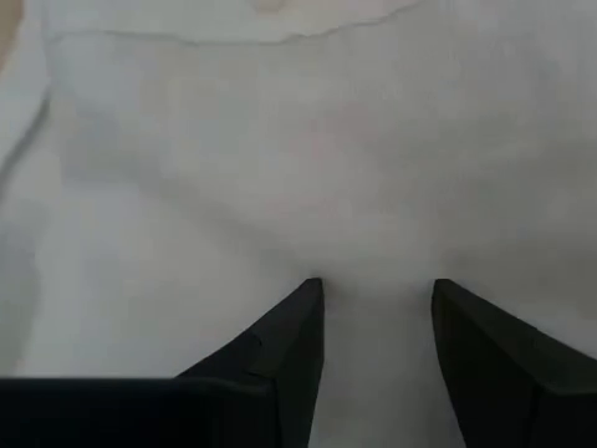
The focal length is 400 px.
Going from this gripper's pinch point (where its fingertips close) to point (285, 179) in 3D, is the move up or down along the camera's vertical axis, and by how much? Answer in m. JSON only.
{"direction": "up", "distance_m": 0.035}

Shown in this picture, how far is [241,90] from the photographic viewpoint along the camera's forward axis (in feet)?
0.52

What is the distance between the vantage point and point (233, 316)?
13.7 cm

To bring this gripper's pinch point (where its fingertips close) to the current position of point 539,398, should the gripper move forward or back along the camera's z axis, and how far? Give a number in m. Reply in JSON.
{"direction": "back", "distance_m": 0.053}

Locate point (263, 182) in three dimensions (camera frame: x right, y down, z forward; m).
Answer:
(-0.012, -0.015, 0.144)

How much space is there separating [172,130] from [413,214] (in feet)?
0.32

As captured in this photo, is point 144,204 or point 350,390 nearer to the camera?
point 350,390

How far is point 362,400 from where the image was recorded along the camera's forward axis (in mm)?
117

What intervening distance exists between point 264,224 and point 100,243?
0.214ft

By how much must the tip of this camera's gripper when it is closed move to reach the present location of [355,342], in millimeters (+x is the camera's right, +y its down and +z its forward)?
(-4, 17, 13)

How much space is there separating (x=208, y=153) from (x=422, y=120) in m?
0.08

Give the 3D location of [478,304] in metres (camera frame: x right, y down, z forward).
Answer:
(0.039, 0.018, 0.084)

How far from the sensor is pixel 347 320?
0.403 feet

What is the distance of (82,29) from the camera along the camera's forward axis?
0.609 ft

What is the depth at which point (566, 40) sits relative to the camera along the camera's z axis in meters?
0.12

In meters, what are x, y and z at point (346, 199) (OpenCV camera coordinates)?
(0.016, -0.008, 0.135)

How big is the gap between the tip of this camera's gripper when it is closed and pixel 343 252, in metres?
0.02

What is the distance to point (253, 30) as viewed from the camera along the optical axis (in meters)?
0.16

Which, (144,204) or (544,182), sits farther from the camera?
(144,204)

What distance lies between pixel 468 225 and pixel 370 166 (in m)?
0.04

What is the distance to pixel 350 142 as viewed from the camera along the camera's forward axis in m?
0.14

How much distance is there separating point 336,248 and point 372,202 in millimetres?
20

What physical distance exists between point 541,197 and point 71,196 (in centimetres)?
17.3

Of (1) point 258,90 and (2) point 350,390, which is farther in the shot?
(1) point 258,90

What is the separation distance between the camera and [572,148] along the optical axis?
4.68 inches
